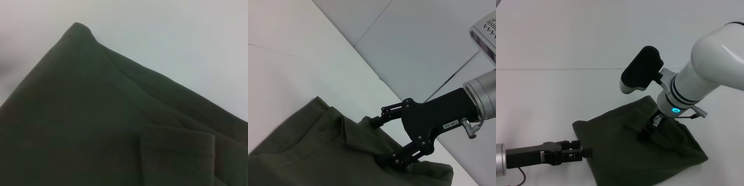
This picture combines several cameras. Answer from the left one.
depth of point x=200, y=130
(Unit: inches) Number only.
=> 10.0
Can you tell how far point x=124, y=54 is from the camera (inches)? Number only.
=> 11.0
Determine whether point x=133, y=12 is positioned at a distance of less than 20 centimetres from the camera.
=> no
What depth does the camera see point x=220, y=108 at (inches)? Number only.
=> 10.5
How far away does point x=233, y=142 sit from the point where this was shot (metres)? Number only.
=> 0.253
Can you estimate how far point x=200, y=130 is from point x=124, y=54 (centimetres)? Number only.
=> 12.3
